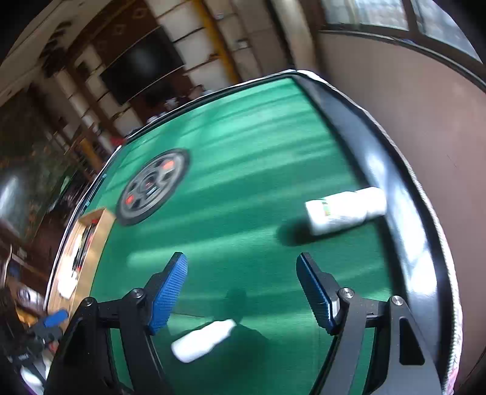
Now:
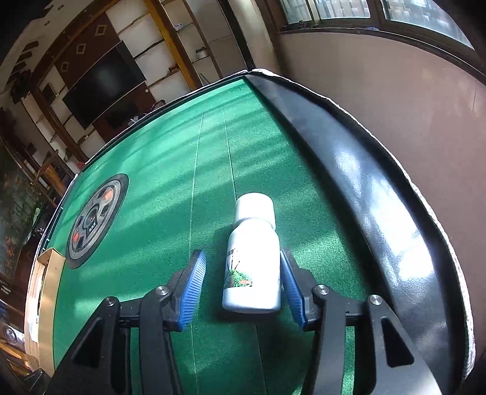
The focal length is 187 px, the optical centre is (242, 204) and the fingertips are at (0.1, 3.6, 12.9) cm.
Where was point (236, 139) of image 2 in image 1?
[292, 132]
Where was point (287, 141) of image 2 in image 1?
[332, 140]
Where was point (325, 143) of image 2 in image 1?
[360, 147]
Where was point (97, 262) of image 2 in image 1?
[158, 220]
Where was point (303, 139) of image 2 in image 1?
[345, 142]
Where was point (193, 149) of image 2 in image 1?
[255, 135]
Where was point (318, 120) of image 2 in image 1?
[356, 128]
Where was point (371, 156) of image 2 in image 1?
[396, 167]
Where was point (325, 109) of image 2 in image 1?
[362, 119]
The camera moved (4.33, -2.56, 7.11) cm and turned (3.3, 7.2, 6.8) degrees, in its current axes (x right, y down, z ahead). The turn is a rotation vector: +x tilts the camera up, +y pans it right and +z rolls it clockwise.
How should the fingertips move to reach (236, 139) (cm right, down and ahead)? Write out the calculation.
Match in image 1: (292, 132)
Lens distortion: too large to triangulate
Depth by eye ≈ 24.8 cm
Right of the camera ≈ -0.8 cm
Down from the camera ≈ -8.9 cm
Offset = (right, down, depth) - fingertips = (-0.8, -8.9, 24.8) - (0.1, 3.6, 12.9) = (-0.9, -12.5, 11.9) cm
Would closing now pinch that exact spot? no
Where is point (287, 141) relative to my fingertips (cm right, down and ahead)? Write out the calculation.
Match in image 1: (332, 140)
Lens distortion: too large to triangulate
Depth by eye ≈ 20.7 cm
Right of the camera ≈ 5.4 cm
Down from the camera ≈ -7.4 cm
Offset = (right, down, depth) - fingertips = (5.4, -7.4, 20.7) - (0.1, 3.6, 12.9) = (5.3, -11.0, 7.8) cm
Would closing now pinch that exact spot? no
